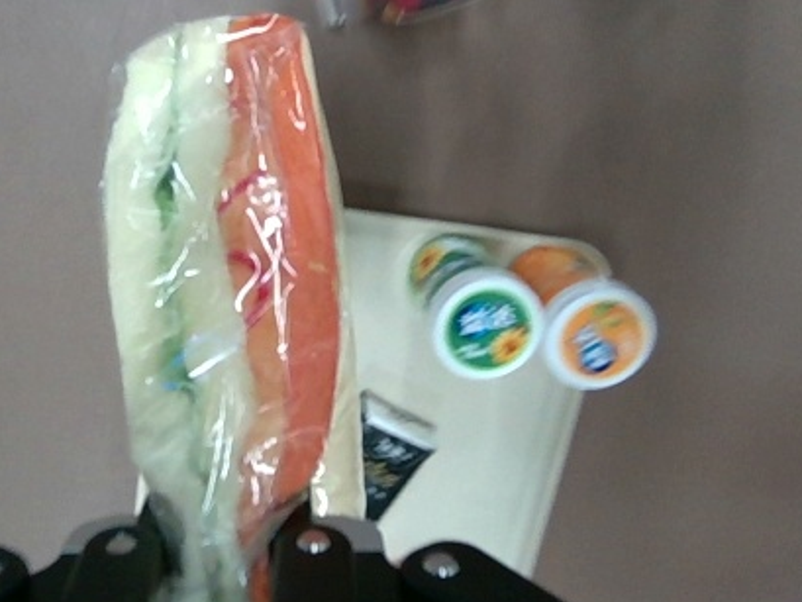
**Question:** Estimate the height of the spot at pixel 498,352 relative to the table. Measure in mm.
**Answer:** about 84 mm

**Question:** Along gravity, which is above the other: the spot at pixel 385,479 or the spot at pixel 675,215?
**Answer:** the spot at pixel 385,479

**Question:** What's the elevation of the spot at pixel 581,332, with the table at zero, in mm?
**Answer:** about 85 mm

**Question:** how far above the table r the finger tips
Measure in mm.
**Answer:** about 289 mm

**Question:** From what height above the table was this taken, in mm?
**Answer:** about 424 mm

